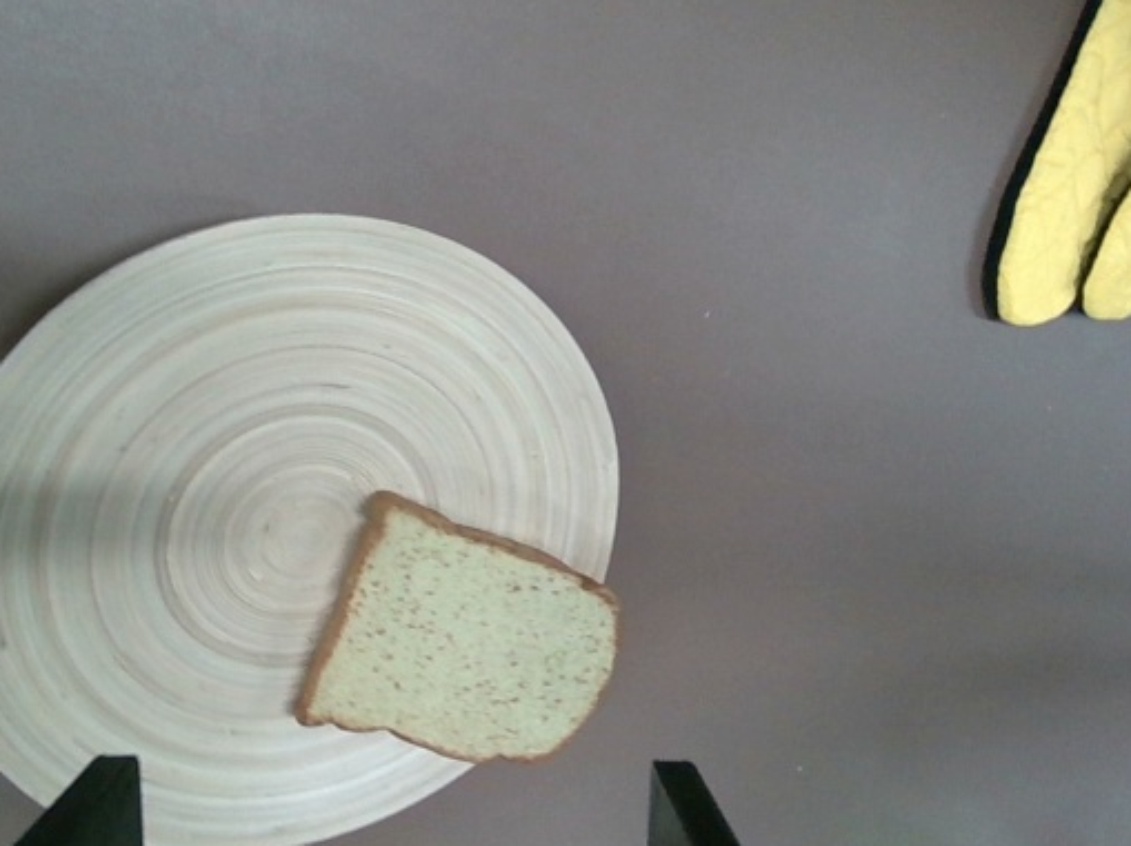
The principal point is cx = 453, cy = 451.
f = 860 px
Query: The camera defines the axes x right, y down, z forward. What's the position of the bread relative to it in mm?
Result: (6, 87, 411)
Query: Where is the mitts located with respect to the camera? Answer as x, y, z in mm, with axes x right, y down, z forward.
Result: (384, -181, 520)
